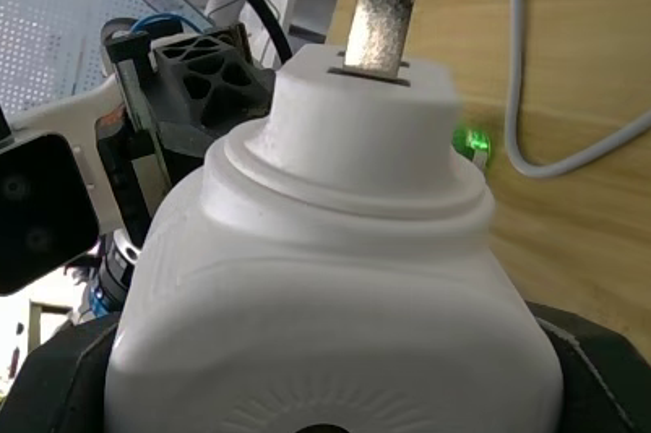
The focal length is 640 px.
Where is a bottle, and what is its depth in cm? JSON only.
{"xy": [336, 377], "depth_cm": 7.2}
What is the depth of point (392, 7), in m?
0.073
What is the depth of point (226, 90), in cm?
18.0
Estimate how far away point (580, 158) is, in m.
0.339
